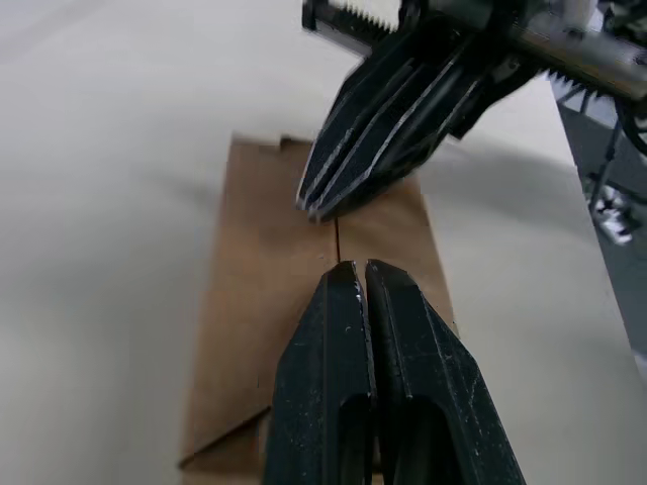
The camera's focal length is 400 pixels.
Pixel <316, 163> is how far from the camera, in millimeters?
100 mm
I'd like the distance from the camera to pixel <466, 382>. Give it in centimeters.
6.1 cm
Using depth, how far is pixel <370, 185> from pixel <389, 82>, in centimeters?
3.3 cm
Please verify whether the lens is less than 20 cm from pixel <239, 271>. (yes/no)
Yes
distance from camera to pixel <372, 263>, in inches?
3.4 in
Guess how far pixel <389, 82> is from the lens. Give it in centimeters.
11.1 cm
